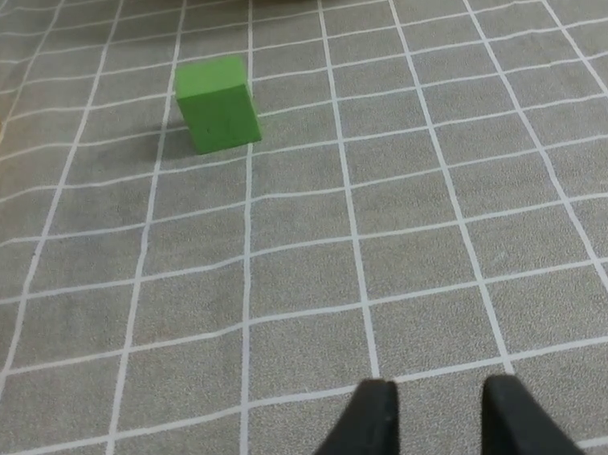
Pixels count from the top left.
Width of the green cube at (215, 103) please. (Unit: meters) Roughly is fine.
About 0.04 m
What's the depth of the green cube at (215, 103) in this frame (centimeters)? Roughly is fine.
About 38 cm
